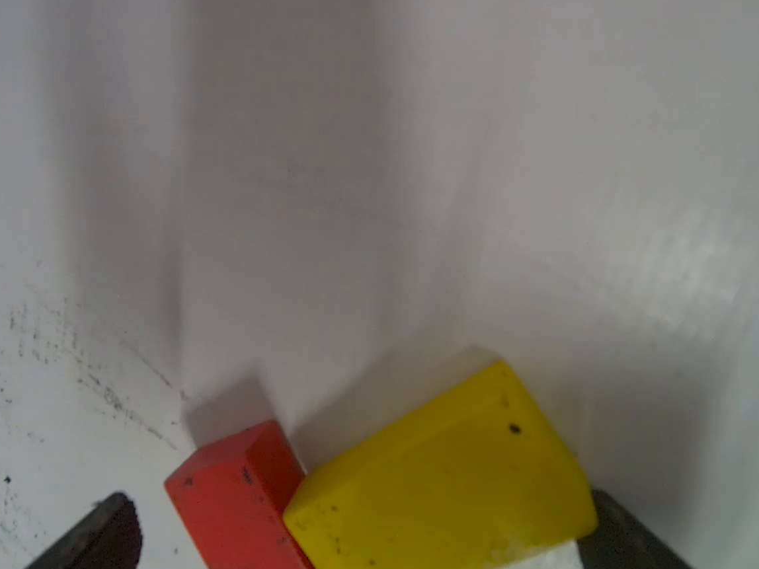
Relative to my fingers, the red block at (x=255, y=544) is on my left.
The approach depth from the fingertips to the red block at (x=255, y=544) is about 0.006 meters.
